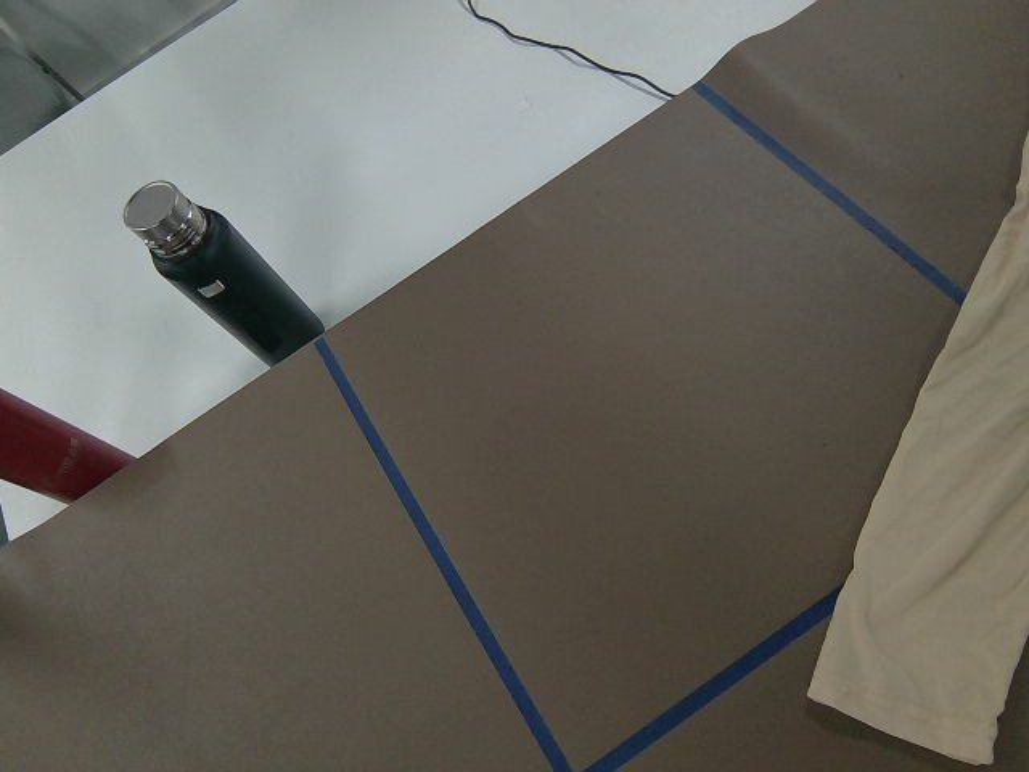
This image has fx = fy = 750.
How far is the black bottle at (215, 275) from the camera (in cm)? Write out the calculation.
Actual size ~ 6.8 cm
Opposite edges: (192, 299), (249, 242)
Apparent size = sqrt((249 - 192)**2 + (299 - 242)**2) = 81 px
Distance = focal length * actual size / apparent size = 750 * 6.8 / 81 = 63.0 cm
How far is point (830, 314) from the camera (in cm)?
53.7
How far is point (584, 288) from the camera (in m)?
0.597
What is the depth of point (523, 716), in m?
0.472
